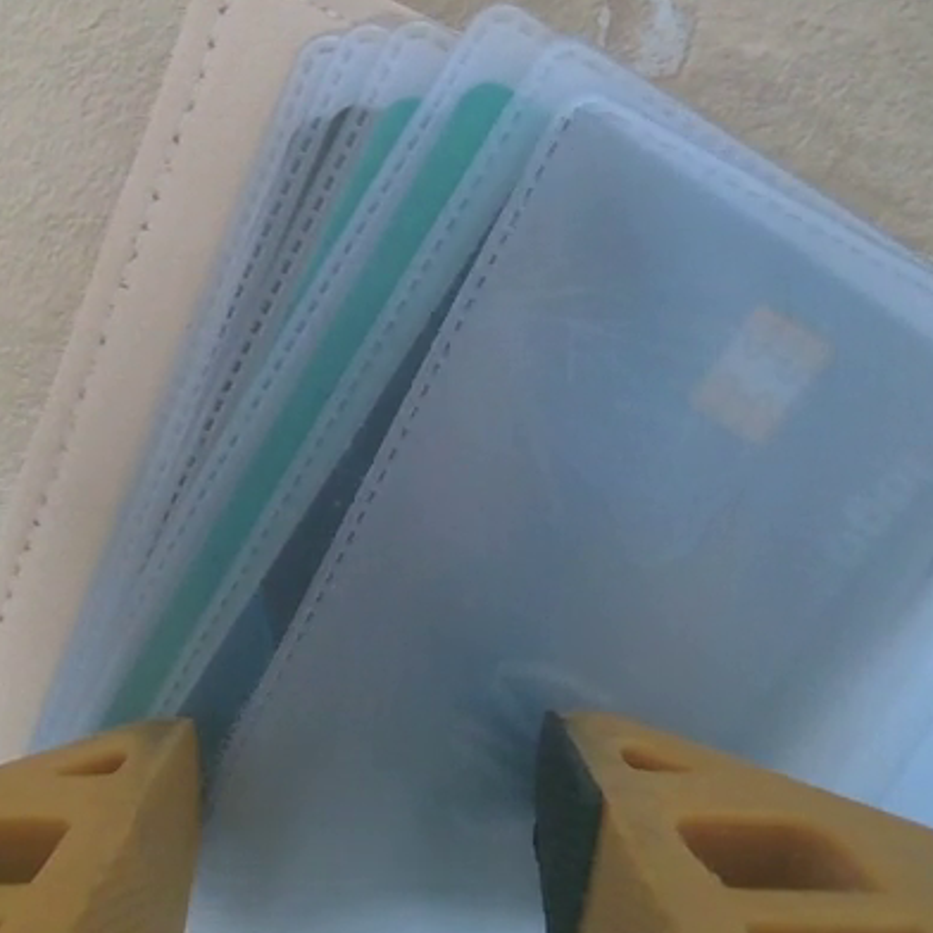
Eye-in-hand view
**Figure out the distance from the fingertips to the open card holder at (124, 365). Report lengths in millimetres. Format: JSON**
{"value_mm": 48}

